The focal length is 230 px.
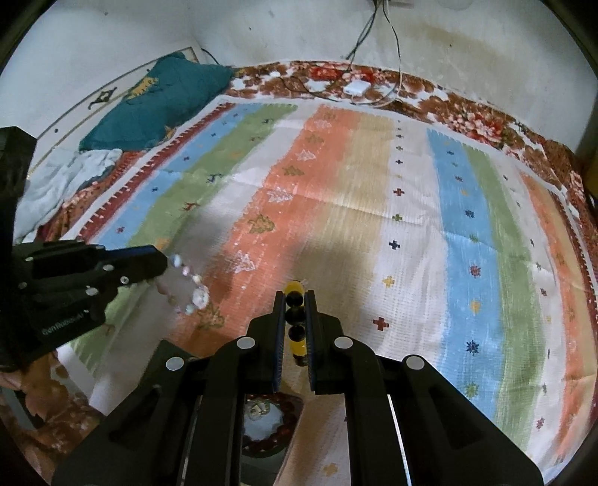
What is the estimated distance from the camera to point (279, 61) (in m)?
0.810

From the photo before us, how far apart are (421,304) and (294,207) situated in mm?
231

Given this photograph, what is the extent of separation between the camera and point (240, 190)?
38.5cm

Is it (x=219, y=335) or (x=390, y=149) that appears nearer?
(x=219, y=335)

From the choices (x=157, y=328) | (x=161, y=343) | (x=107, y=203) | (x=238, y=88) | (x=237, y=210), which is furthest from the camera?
(x=238, y=88)

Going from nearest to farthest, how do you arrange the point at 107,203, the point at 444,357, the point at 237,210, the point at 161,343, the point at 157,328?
1. the point at 161,343
2. the point at 444,357
3. the point at 157,328
4. the point at 237,210
5. the point at 107,203

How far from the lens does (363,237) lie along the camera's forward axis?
0.316m

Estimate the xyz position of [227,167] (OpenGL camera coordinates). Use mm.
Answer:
(-142, 156, -430)

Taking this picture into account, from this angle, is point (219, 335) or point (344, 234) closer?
point (219, 335)

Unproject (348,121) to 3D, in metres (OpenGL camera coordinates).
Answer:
(0.132, 0.324, -0.532)

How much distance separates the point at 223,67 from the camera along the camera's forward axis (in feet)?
2.421

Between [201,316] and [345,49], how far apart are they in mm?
1045

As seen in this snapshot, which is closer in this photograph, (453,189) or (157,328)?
(157,328)

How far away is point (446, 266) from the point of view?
0.275m

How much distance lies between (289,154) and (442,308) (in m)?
0.391

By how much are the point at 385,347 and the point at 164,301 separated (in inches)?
10.94

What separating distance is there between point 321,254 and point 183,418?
264 millimetres

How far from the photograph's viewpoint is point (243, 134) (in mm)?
512

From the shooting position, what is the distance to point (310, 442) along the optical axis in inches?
6.33

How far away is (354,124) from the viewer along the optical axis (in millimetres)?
522

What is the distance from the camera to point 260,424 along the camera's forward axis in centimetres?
17.8

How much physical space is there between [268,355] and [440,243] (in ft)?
1.045

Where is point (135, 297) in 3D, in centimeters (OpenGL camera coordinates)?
(-23.0, -7.5, -26.0)
